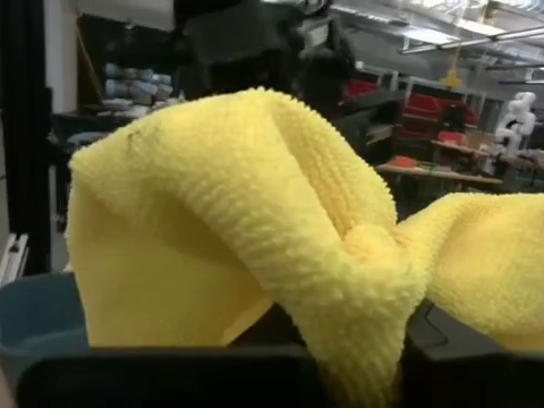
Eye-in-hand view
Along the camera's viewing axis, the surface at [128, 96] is 229.1 cm out.
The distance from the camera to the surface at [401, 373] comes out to 6.2 cm.
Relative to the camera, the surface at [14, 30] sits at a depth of 42.1 cm.
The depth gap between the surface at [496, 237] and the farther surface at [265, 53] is 11.2 cm.
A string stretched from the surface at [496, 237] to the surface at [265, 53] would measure 16.3 cm.
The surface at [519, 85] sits 407.9 cm from the camera.
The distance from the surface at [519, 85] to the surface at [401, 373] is 517.7 cm.
